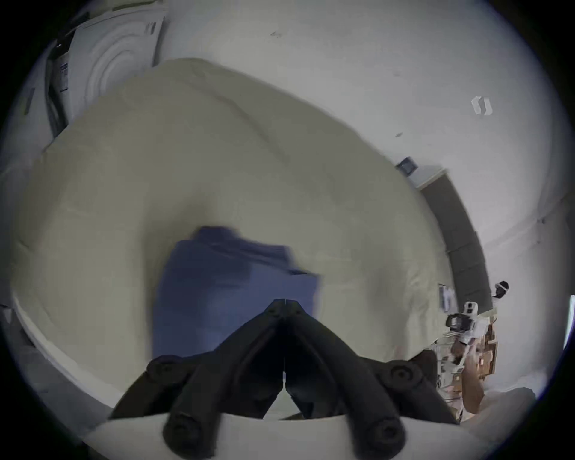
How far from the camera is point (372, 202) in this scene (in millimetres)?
554

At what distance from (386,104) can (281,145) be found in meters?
0.85

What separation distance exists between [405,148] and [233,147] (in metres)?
1.24

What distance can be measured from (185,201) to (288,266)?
0.21m

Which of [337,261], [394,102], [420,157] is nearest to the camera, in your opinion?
[337,261]

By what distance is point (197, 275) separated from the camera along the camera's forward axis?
0.592 ft

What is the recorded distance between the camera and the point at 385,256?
46.2 centimetres

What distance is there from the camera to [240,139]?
36.6cm

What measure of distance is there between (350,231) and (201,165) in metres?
0.37

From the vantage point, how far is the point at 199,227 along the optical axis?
24.2cm

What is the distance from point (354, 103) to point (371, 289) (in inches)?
38.64

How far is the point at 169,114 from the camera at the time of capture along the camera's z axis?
0.29 m

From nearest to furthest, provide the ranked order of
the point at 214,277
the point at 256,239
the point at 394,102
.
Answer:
the point at 214,277 < the point at 256,239 < the point at 394,102

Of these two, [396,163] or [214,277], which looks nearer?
[214,277]

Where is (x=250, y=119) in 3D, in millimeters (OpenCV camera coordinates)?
(-108, -324, 423)

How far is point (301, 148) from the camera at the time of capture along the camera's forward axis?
47.3 cm

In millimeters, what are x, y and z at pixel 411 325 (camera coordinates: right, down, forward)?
(417, 319, 416)

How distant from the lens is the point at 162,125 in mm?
274

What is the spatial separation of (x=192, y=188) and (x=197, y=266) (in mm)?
149

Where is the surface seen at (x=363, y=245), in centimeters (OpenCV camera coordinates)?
(20.1, 4.0, 42.3)

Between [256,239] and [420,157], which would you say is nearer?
[256,239]

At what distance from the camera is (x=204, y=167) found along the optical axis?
0.949ft

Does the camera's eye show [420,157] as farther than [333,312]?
Yes
